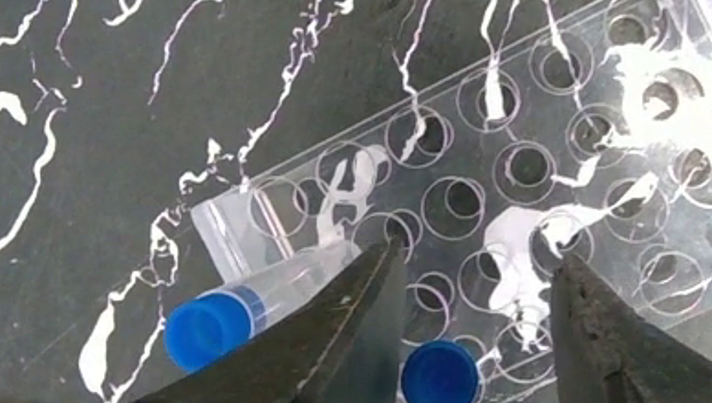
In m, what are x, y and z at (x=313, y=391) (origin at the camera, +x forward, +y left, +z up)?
(0.084, 0.004, -0.020)

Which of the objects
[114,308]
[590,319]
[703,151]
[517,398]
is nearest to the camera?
[590,319]

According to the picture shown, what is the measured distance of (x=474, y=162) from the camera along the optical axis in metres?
0.214

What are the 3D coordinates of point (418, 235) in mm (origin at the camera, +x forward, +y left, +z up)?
(220, -18, -9)

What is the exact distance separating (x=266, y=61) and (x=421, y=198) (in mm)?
58

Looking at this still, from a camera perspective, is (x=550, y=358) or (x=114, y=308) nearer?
(x=550, y=358)

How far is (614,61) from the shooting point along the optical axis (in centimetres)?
20.1

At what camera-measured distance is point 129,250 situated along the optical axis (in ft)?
0.802

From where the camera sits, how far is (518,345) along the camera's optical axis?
0.216 meters

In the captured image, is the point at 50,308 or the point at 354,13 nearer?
the point at 354,13

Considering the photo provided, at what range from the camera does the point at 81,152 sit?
0.245 m

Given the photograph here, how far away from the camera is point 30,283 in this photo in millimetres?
254

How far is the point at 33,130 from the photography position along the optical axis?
249 mm

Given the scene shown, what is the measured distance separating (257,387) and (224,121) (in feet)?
0.508

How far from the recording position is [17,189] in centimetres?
25.2

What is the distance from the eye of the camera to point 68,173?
0.247 m

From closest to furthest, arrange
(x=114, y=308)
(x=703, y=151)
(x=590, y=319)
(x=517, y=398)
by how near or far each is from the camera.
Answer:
1. (x=590, y=319)
2. (x=703, y=151)
3. (x=517, y=398)
4. (x=114, y=308)

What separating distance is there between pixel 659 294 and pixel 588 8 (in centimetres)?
7.8

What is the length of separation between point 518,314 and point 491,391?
23 millimetres

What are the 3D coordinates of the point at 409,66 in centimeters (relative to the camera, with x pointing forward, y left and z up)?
(21.7, -1.5, 3.7)

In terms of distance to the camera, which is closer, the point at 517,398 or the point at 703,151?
the point at 703,151
